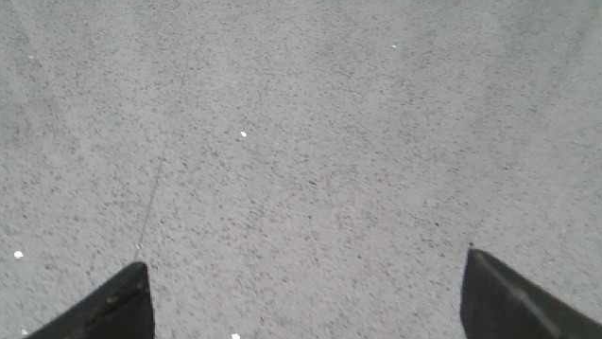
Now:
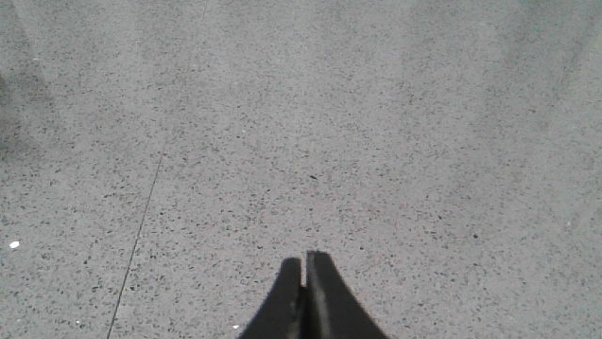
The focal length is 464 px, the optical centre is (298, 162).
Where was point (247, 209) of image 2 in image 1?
[246, 217]
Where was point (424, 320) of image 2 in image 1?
[419, 330]
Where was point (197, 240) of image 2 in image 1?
[198, 249]
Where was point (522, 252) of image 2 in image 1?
[517, 260]
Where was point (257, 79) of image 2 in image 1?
[256, 77]
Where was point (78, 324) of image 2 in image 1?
hidden
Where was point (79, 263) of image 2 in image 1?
[82, 274]
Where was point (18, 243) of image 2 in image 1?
[21, 254]
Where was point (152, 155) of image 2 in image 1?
[152, 161]
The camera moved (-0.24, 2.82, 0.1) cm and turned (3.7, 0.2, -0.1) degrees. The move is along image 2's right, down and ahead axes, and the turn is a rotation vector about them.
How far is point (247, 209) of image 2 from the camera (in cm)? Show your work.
In image 1: (246, 217)
Lens distortion: small
Without the rotation = (246, 217) rotated by (-3.7, -0.2, 0.1) degrees = (244, 248)
Parallax in y = 248 - 209 = 39 px
Pixels from centre = 248 - 162 = 86 px
Depth = (focal length · move down - pixels from centre · move ahead) / parallax = (464 · 2.82 - 86 · 0.1) / 39 = (1308.48 - 8.6) / 39 = 1299.88 / 39 = 33.3 cm
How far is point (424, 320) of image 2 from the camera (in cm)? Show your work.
In image 1: (419, 330)
Lens distortion: small
Without the rotation = (419, 330) rotated by (-3.7, -0.2, 0.1) degrees = (420, 365)
Parallax in y = 365 - 320 = 45 px
Pixels from centre = 365 - 162 = 203 px
Depth = (focal length · move down - pixels from centre · move ahead) / parallax = (464 · 2.82 - 203 · 0.1) / 45 = (1308.48 - 20.3) / 45 = 1288.18 / 45 = 28.6 cm
